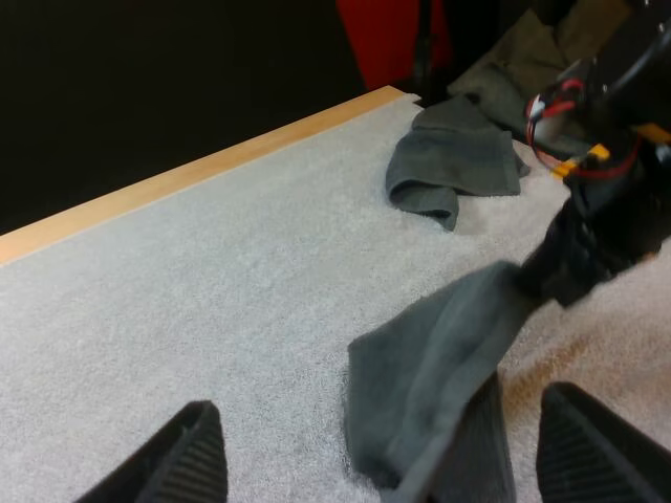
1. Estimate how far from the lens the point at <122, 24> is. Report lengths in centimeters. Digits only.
71.9
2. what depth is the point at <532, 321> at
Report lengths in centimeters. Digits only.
56.3
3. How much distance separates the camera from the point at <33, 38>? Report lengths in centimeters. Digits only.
67.0
